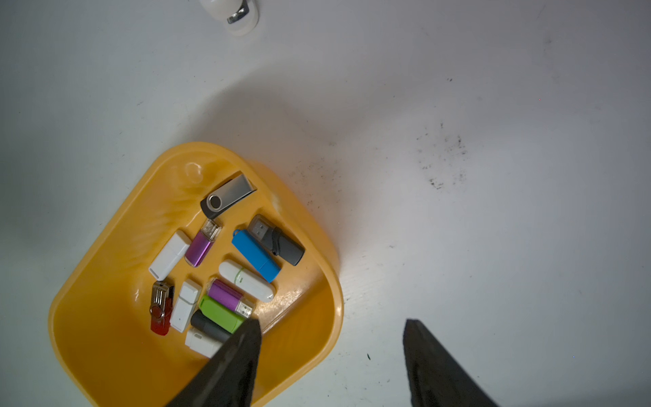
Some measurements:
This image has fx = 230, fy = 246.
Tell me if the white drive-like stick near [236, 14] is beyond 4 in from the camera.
Yes
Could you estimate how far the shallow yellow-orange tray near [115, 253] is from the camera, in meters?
0.190 m
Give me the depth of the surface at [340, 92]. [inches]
7.2 in
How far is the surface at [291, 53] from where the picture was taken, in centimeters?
18.5 cm
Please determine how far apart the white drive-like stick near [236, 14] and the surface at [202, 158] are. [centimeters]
10.4 cm
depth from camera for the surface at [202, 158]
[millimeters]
159 mm
